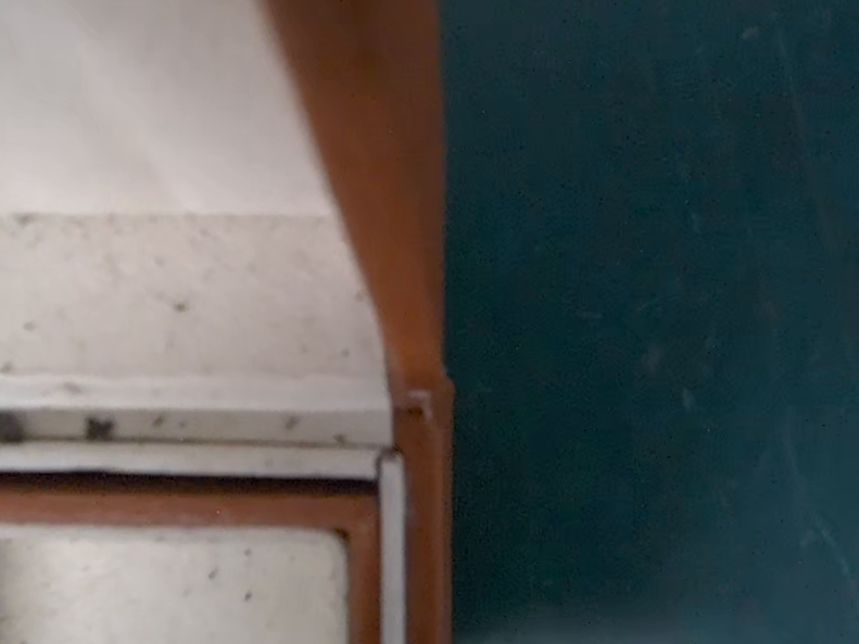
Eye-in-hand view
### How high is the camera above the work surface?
5.4 inches

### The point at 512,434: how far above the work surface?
0.0 inches

